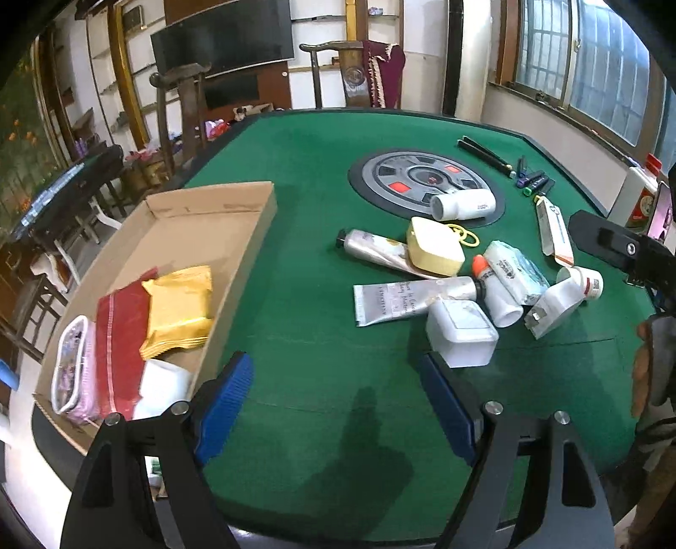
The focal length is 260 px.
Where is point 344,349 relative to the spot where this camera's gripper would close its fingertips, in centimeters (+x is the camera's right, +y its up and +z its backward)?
(0.6, -1.1, -5.1)

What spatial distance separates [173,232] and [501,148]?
0.674 meters

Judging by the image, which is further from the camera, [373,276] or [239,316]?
[373,276]

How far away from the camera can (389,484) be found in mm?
120

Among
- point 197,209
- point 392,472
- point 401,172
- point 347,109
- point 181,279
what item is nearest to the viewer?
point 392,472

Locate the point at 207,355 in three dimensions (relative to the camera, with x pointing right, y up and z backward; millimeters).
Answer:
(-81, -44, -143)

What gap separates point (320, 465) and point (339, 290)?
0.136m

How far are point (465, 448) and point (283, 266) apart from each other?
0.681 ft

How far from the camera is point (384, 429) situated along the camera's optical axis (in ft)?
0.472

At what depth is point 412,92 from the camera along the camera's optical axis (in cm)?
177.3

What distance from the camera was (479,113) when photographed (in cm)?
146.8

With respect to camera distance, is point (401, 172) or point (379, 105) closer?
point (401, 172)

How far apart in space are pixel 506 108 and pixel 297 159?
192.5 cm

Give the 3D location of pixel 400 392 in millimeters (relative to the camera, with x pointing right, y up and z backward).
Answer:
(42, -72, -159)

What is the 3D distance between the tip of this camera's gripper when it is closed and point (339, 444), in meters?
0.065

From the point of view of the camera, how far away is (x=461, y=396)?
75 mm

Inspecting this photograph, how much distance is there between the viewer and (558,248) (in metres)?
0.218

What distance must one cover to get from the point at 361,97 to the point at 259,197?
109.8cm

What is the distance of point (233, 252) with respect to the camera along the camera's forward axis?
247mm

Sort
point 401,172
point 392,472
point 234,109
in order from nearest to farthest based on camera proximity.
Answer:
point 392,472 < point 401,172 < point 234,109

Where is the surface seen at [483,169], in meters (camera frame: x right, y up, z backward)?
(0.254, 0.200, -0.370)

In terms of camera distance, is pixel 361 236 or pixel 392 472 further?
pixel 361 236

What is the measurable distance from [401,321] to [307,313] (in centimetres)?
7.3

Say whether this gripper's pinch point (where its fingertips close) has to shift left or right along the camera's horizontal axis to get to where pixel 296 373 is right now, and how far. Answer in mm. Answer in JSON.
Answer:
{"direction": "left", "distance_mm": 28}

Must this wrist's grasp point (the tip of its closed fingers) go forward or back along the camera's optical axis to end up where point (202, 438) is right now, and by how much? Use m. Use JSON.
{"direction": "back", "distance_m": 0.071}

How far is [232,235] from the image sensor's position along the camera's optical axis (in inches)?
10.44

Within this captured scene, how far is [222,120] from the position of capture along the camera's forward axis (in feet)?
6.244
